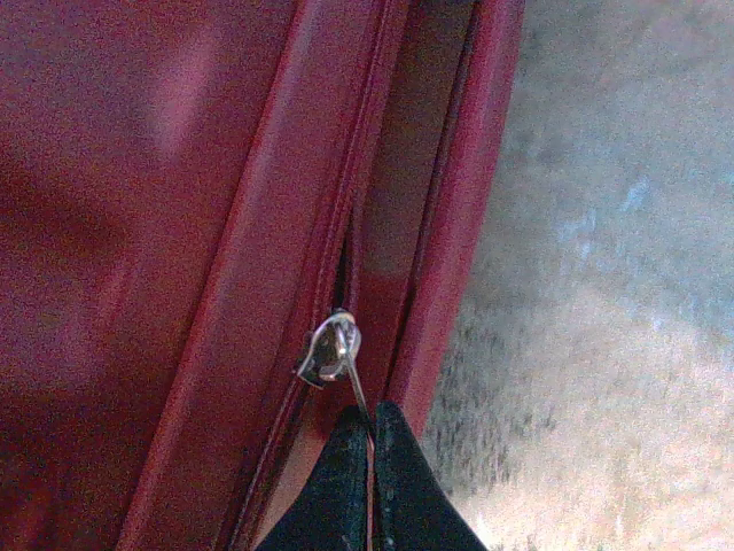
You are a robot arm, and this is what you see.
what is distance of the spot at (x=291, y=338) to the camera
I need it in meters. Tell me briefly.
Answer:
The camera sees the spot at (x=291, y=338) at a depth of 0.112 meters.
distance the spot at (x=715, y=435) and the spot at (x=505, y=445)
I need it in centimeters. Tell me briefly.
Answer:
The straight-line distance between the spot at (x=715, y=435) and the spot at (x=505, y=445) is 7.0 centimeters.
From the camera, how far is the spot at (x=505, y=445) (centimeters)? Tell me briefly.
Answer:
The camera is separated from the spot at (x=505, y=445) by 17.8 centimeters.
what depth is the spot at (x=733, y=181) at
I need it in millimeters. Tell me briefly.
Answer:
Along the camera's viewing axis, the spot at (x=733, y=181) is 168 millimeters out.
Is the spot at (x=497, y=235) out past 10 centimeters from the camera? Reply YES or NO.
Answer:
YES.
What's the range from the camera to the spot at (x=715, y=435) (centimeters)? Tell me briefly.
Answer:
The depth of the spot at (x=715, y=435) is 15.0 centimeters.
